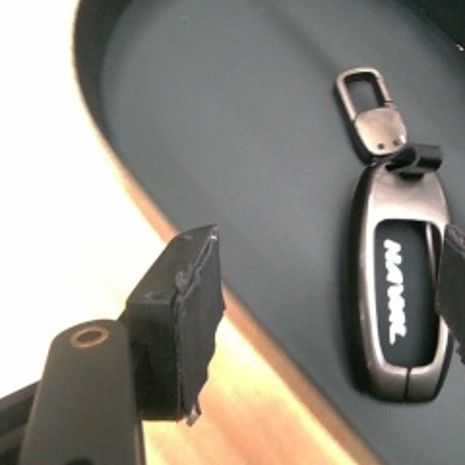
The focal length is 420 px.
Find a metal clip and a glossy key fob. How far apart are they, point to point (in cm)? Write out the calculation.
Metal clip: at (378, 121), depth: about 17.4 cm
Glossy key fob: at (402, 212), depth: about 15.6 cm
Difference in the image plane: about 3.9 cm
Depth difference = 17.4 - 15.6 = 1.8 cm
Straight-line distance = sqrt(difference in the image plane^2 + depth difference^2) = sqrt(3.9^2 + 1.8^2) = 4.3 cm
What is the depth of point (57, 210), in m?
0.162
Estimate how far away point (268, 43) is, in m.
0.185
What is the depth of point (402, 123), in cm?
17.5
